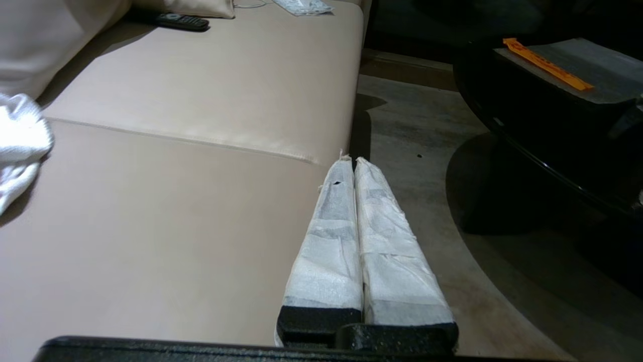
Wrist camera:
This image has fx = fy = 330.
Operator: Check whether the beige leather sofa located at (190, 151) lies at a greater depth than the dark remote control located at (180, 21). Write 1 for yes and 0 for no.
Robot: 0
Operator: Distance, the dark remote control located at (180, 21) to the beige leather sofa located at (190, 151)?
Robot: about 445mm
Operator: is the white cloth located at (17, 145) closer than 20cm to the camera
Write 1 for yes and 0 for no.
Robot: 0
